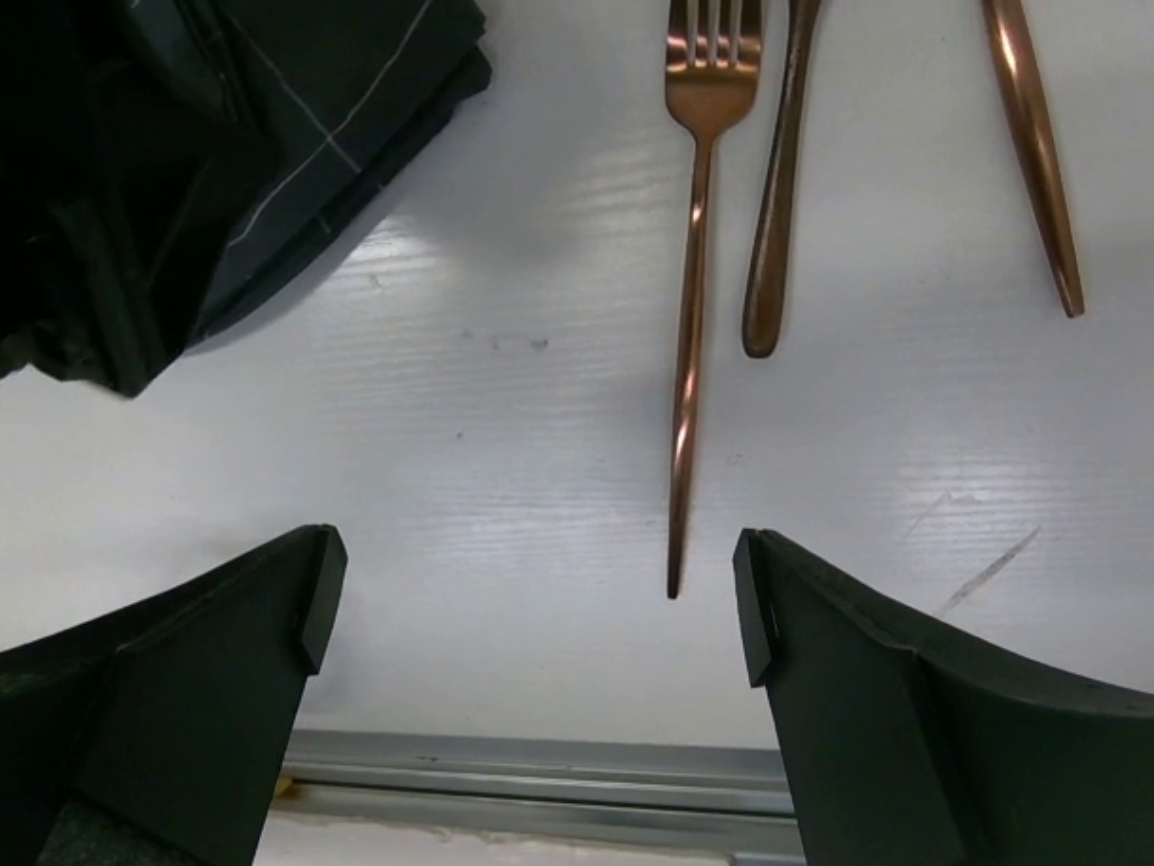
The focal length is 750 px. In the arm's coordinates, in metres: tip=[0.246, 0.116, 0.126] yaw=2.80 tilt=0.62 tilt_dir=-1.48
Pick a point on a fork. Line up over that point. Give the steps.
Fork: at (713, 42)
Going straight down, the gripper lands at: (647, 404)
Error right in the image ≈ 0.017 m
Error up in the image ≈ 0.109 m
Image right, in the arm's axes = (cos(yaw), sin(yaw)) = (cos(2.80), sin(2.80)) = (-0.942, 0.335)
Image up, in the arm's axes = (-sin(yaw), cos(yaw)) = (-0.335, -0.942)
Move = error right * image right + error up * image up = 0.017 * (-0.942, 0.335) + 0.109 * (-0.335, -0.942) = (-0.053, -0.097) m
New position = tip + move = (0.246, 0.116) + (-0.053, -0.097) = (0.193, 0.019) m
Length of the move = sqrt((-0.053)^2 + (-0.097)^2) = 0.111 m
Lined up already (within 0.02 m)? 0.111 >= 0.02, so no
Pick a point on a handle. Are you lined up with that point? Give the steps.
Handle: at (705, 146)
Going straight down, the gripper lands at: (647, 404)
Error right in the image ≈ 0.016 m
Error up in the image ≈ 0.081 m
Image right, in the arm's axes = (cos(yaw), sin(yaw)) = (cos(2.80), sin(2.80)) = (-0.942, 0.335)
Image up, in the arm's axes = (-sin(yaw), cos(yaw)) = (-0.335, -0.942)
Move = error right * image right + error up * image up = 0.016 * (-0.942, 0.335) + 0.081 * (-0.335, -0.942) = (-0.042, -0.071) m
New position = tip + move = (0.246, 0.116) + (-0.042, -0.071) = (0.204, 0.045) m
Length of the move = sqrt((-0.042)^2 + (-0.071)^2) = 0.082 m
Lined up (within 0.02 m)? 0.082 >= 0.02, so no
